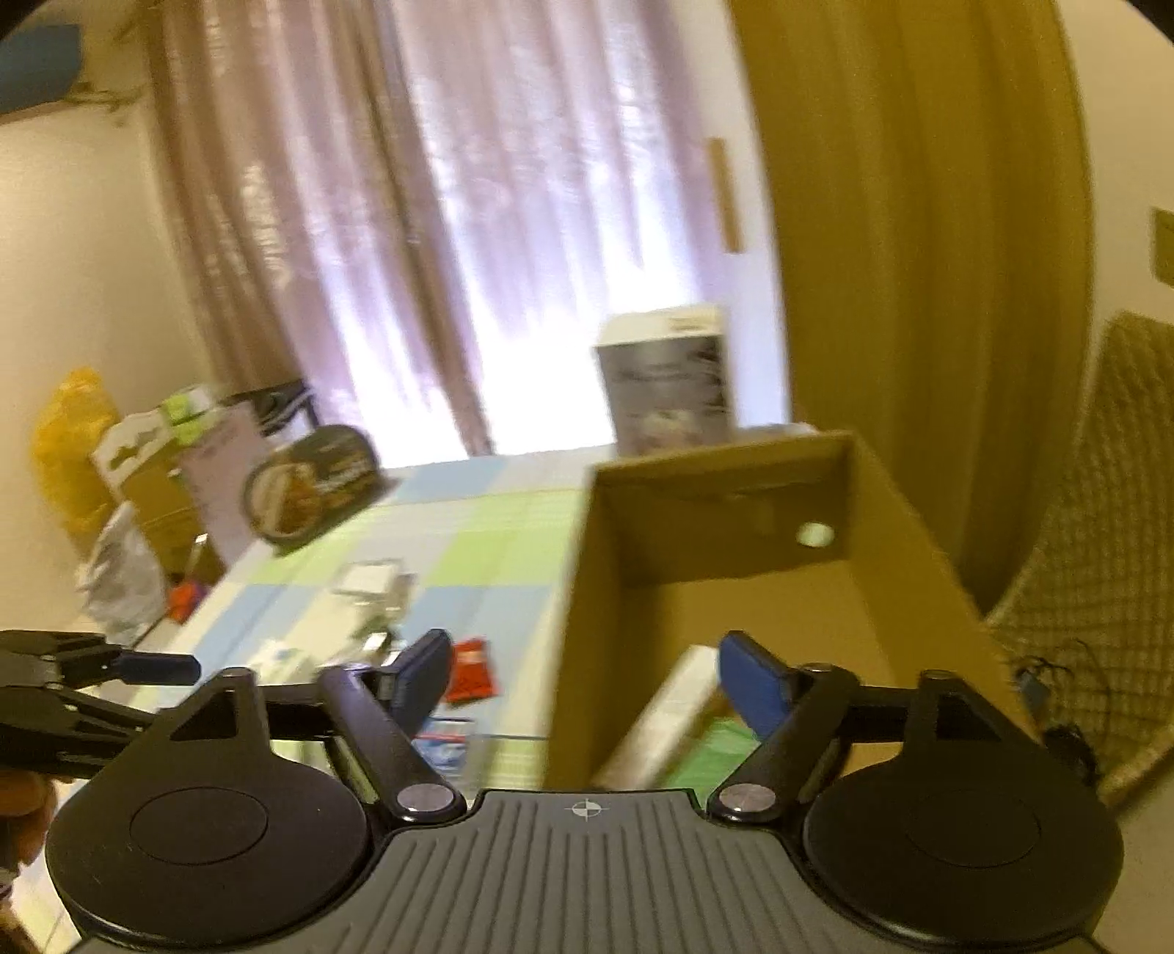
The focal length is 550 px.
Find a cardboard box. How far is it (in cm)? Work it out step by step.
Pixel: (662, 362)
Endpoints: (605, 387), (726, 372)
Span in the image = √((726 - 605)² + (387 - 372)²) = 122 px
Actual span ≈ 12.5 cm
Distance from the camera = focal length · actual span / span in the image = 550 · 12.5 / 122 = 56.4 cm
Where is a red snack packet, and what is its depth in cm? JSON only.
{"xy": [470, 684], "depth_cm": 42.4}
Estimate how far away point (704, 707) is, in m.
0.331
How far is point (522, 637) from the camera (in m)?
0.475
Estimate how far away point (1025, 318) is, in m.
0.536
